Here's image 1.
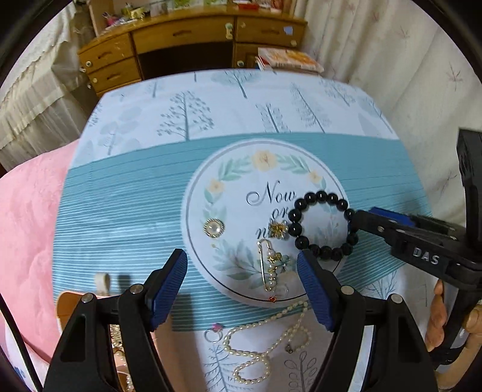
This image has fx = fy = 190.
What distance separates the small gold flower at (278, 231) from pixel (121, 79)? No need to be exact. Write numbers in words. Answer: one hundred twelve centimetres
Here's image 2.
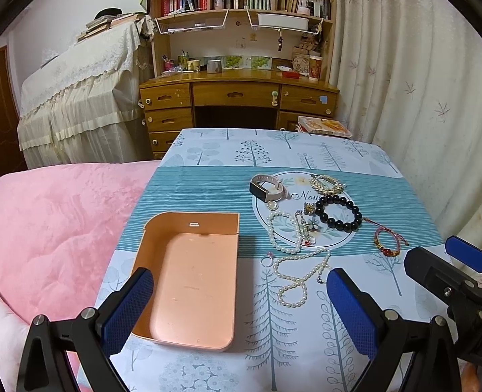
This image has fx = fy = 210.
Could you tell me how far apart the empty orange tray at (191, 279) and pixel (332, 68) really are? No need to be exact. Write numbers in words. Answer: one hundred forty centimetres
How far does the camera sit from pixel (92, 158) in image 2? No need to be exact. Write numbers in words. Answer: one hundred twenty-three centimetres
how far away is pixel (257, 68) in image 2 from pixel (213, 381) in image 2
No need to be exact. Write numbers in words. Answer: one hundred seventy-four centimetres
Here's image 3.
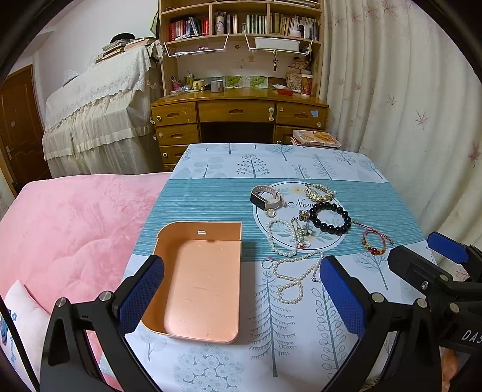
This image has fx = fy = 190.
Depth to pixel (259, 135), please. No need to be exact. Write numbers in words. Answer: one hundred nineteen centimetres
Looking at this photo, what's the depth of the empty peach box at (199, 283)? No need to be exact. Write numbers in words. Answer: twenty-six centimetres
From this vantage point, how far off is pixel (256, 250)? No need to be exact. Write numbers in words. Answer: thirty-one centimetres
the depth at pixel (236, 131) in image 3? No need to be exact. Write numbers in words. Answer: one hundred seventeen centimetres
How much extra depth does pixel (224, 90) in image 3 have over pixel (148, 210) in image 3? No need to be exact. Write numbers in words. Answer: sixty-eight centimetres
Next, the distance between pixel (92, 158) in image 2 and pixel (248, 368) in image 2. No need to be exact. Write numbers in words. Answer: one hundred sixty-one centimetres
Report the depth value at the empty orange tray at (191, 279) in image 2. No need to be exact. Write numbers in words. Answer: twenty-six centimetres
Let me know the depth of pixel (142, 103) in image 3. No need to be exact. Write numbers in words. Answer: one hundred six centimetres
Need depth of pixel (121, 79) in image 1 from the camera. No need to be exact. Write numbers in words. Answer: sixty-nine centimetres
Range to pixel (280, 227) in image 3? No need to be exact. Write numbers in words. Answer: thirty-four centimetres
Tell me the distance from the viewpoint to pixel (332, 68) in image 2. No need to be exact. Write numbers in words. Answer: one hundred five centimetres
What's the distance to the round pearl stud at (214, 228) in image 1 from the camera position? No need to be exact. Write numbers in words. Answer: nineteen centimetres
